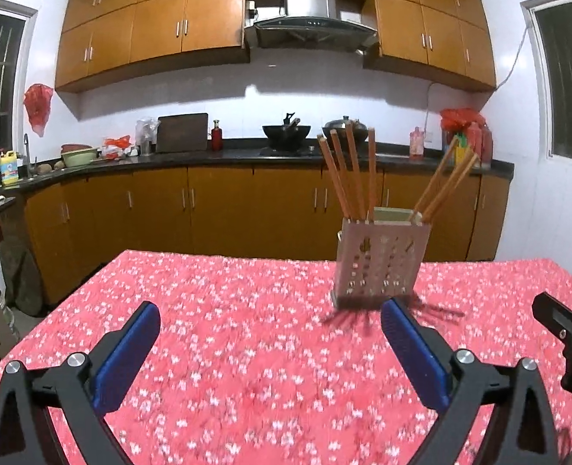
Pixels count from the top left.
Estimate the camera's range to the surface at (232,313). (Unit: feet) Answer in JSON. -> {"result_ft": 1.2}
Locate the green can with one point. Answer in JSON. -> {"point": null}
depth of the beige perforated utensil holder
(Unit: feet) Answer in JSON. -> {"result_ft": 1.2}
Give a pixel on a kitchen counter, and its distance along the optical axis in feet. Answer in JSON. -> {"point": [228, 156], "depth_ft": 4.8}
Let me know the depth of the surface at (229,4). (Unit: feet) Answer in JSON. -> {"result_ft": 4.0}
